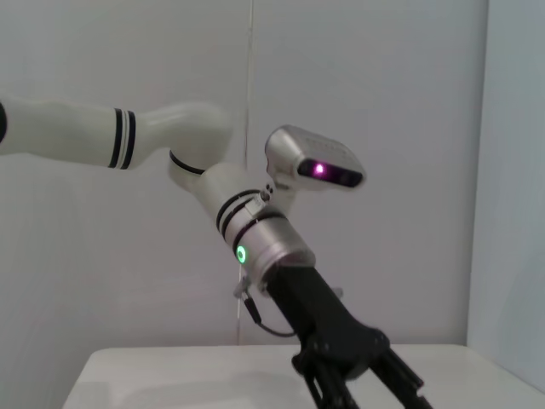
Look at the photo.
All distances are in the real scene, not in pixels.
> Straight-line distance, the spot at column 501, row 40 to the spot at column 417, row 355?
0.497 metres
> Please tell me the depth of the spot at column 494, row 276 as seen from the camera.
0.828 metres
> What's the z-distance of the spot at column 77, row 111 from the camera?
0.463 metres
